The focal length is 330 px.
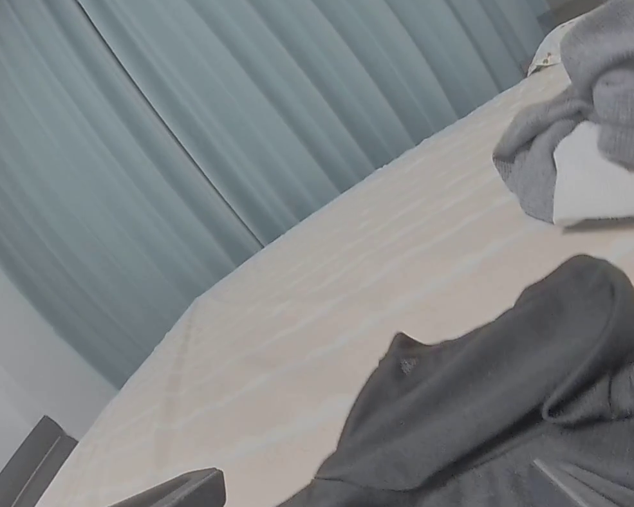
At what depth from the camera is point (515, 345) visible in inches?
4.81

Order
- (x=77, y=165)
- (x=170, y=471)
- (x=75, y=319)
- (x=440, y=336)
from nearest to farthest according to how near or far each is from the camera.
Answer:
(x=440, y=336)
(x=170, y=471)
(x=77, y=165)
(x=75, y=319)

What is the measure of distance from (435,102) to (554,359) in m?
1.34

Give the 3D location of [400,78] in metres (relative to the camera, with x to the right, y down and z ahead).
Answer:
(0.304, -0.685, 1.214)

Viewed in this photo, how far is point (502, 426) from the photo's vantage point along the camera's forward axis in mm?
99

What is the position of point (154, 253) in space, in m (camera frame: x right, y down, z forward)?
(-0.822, -0.013, 1.637)

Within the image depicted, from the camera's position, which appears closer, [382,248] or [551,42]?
[382,248]

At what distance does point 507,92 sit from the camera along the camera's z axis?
0.83 m

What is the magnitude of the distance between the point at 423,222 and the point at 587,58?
0.767 feet

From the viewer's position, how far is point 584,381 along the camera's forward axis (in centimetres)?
8.7

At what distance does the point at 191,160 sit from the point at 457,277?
1442 millimetres

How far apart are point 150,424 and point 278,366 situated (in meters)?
0.27

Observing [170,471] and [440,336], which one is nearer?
[440,336]

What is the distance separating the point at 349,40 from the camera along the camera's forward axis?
3.926 feet

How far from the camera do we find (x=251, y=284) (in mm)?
759

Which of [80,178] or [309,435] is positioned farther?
[80,178]

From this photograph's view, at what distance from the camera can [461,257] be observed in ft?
0.81

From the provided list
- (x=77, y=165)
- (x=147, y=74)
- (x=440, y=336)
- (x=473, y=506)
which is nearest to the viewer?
(x=473, y=506)

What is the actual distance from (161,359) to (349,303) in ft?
2.22

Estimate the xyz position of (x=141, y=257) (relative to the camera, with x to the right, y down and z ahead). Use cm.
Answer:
(-90.2, 0.3, 165.6)

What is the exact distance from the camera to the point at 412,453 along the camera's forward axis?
0.11 meters

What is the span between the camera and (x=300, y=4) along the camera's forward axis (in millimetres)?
1177

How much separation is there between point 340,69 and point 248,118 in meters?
0.41
